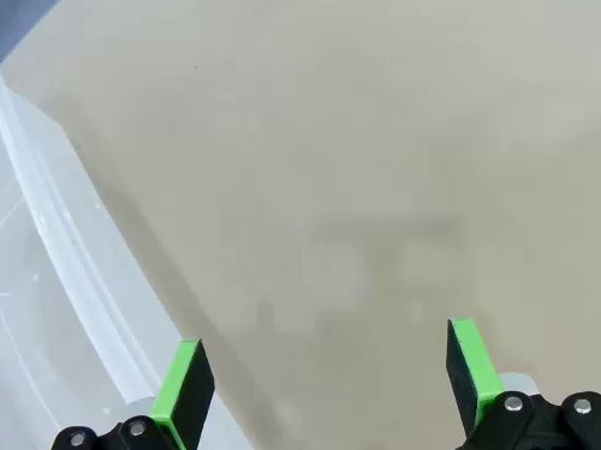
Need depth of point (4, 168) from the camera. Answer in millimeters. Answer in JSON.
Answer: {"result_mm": 307}
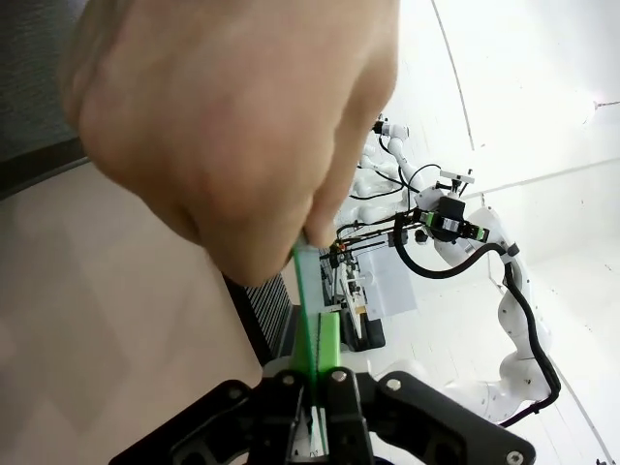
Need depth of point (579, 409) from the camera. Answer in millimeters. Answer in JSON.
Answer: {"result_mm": 2190}
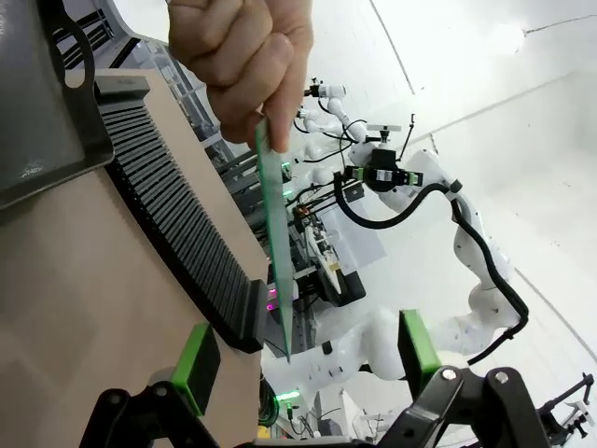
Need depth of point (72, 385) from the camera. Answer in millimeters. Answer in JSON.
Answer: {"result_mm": 218}
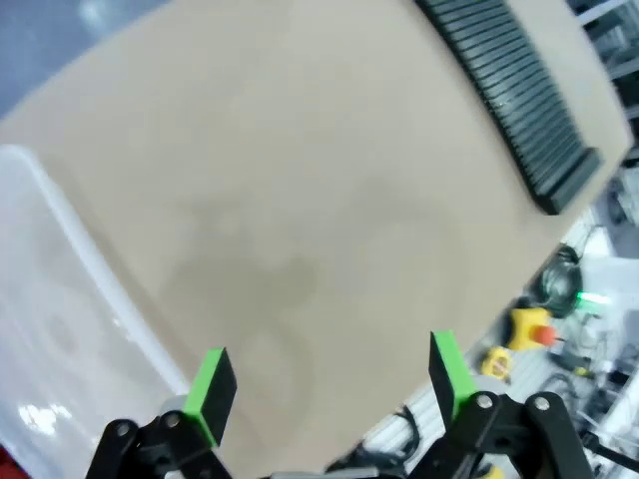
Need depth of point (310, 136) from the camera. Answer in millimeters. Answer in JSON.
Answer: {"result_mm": 399}
